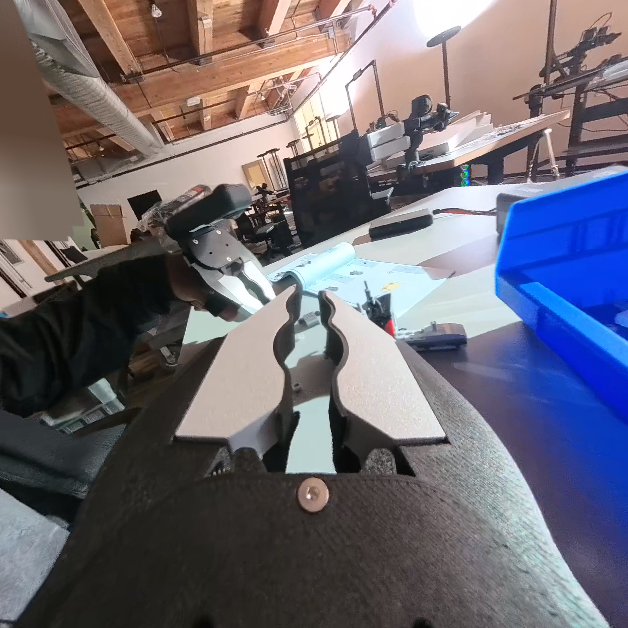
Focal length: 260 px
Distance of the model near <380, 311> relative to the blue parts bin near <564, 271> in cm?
15.1
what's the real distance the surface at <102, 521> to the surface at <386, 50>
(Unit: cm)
615.2
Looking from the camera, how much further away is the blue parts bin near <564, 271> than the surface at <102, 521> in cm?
16.7
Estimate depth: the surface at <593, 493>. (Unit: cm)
12.9
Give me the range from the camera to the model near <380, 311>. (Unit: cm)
23.2
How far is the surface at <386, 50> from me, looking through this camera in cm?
426.9
